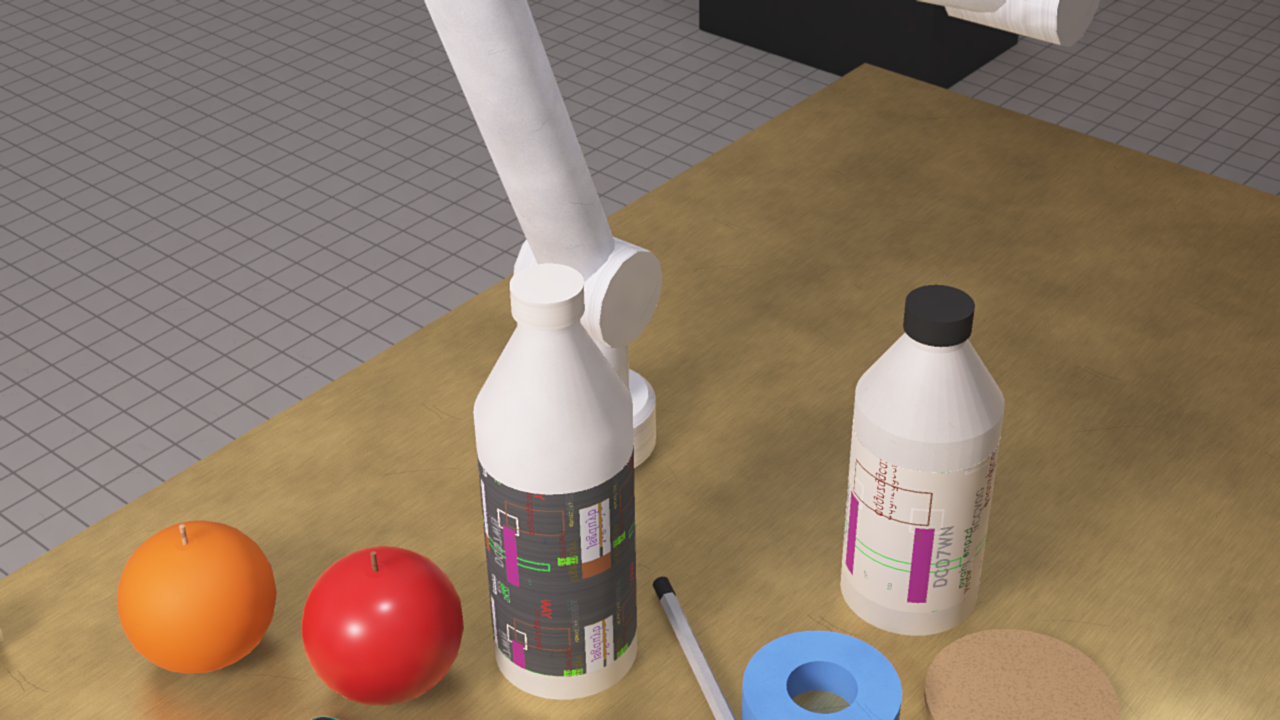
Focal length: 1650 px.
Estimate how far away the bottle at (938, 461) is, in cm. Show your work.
Real span ≈ 6.5 cm
Edge pixels: (851, 450), (995, 469)
Span in pixels = sqrt((995 - 851)^2 + (469 - 450)^2) = 145 px
Distance from the camera = focal length * real span / span in pixels = 1650 * 6.5 / 145 = 74.0 cm
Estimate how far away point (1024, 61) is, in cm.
281.0
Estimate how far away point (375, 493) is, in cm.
88.1
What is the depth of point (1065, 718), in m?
0.740
